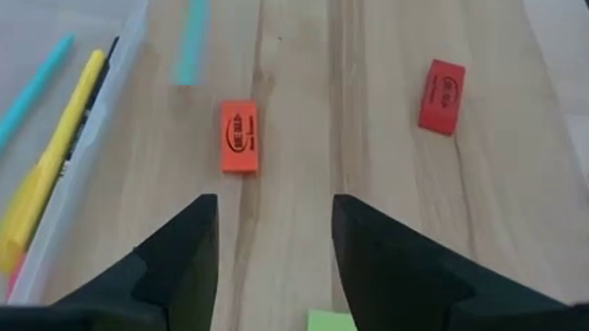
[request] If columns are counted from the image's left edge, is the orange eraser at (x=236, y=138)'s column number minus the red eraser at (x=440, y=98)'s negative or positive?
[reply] Negative
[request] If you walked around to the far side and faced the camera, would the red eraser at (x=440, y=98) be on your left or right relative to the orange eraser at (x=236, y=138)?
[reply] Left
